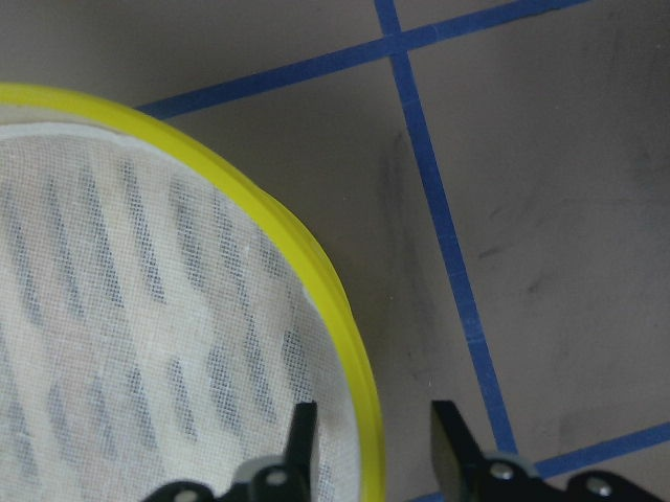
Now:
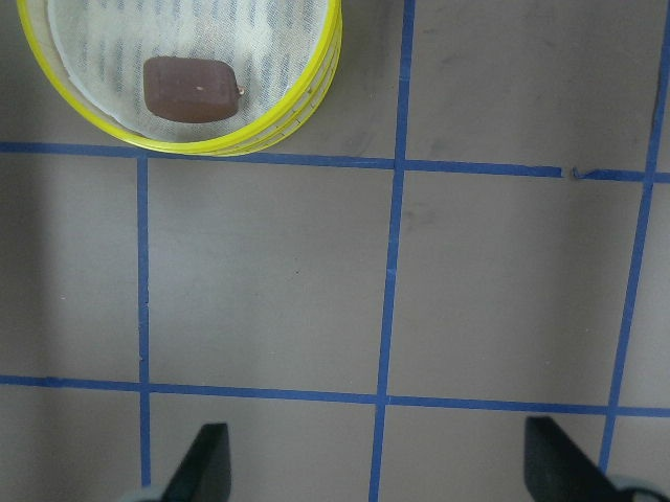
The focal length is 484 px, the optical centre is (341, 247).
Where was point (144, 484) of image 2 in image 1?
out of view
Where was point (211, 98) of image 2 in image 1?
out of view
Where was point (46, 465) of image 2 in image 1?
out of view
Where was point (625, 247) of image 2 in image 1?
out of view
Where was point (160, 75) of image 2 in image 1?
out of view
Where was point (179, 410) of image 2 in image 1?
out of view
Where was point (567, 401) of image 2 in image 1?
out of view
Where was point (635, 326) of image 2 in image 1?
out of view
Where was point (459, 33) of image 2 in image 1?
[537, 239]
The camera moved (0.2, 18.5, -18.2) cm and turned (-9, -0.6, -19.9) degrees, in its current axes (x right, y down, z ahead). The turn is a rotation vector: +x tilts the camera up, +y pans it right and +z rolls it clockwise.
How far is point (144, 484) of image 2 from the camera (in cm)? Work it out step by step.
Same point in image 1: out of view, so can't triangulate
Depth by eye ≈ 51.9 cm
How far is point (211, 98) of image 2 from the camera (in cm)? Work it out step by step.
Same point in image 1: out of view, so can't triangulate
Depth by eye ≈ 35.0 cm
